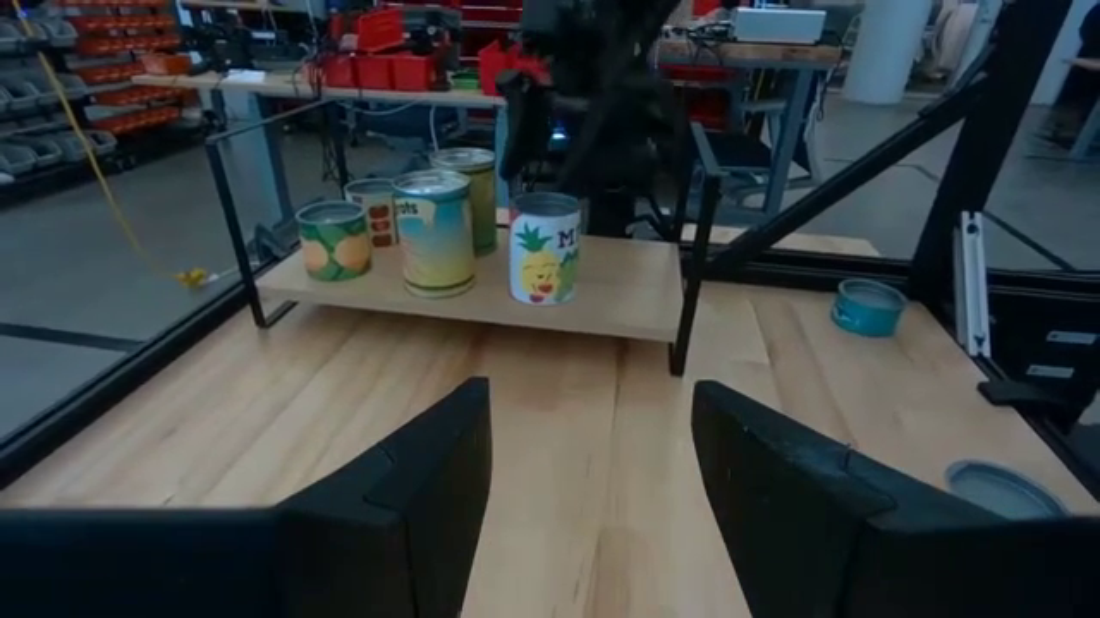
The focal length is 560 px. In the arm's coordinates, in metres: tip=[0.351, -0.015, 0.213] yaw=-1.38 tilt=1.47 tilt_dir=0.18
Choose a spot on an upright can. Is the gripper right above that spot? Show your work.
Upright can: at (545, 249)
Spot straight below the gripper: below the image
Gap right in the image ≈ -0.013 m
Gap up in the image ≈ 0.358 m
Image right, in the arm's axes = (cos(yaw), sin(yaw)) = (cos(-1.38), sin(-1.38)) = (0.190, -0.982)
Image up, in the arm's axes = (-sin(yaw), cos(yaw)) = (0.982, 0.190)
Move = gap right * image right + gap up * image up = -0.013 * (0.190, -0.982) + 0.358 * (0.982, 0.190) = (0.349, 0.081) m
New position = tip + move = (0.351, -0.015) + (0.349, 0.081) = (0.700, 0.066) m
Distance to move = sqrt(0.349^2 + 0.081^2) = 0.358 m
Lined up (within 0.02 m)? 0.358 >= 0.02, so no
